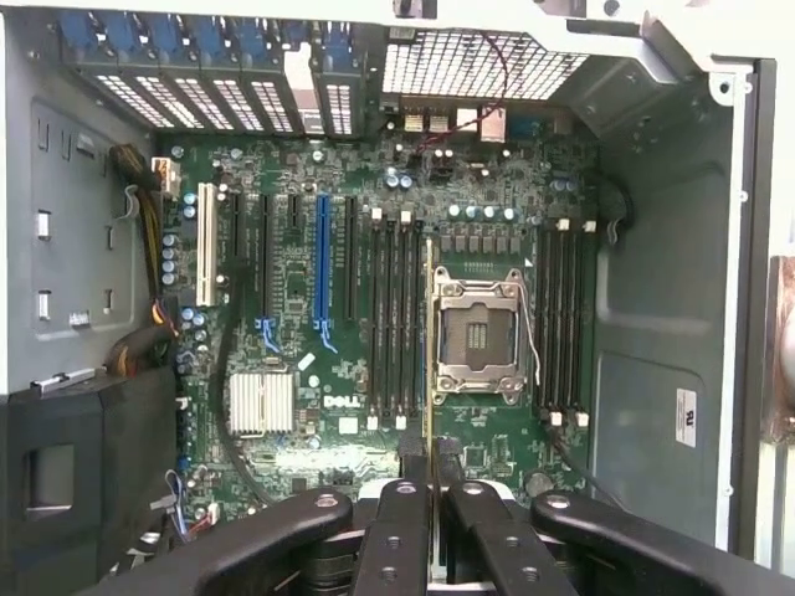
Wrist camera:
width of the silver heat sink?
=> About 4.4 cm across.
How far does the processor socket lie from the point of view of this shot?
=> Around 36.6 cm.
